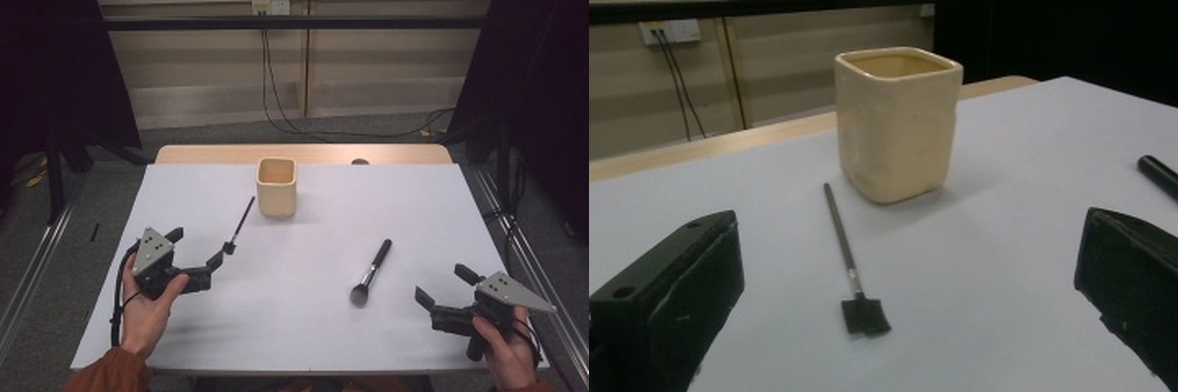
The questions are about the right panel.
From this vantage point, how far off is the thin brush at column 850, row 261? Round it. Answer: approx. 25 centimeters
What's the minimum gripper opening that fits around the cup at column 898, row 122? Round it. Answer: approx. 10 centimeters
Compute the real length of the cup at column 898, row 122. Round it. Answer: approx. 14 centimeters
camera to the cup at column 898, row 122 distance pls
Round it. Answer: approx. 26 centimeters
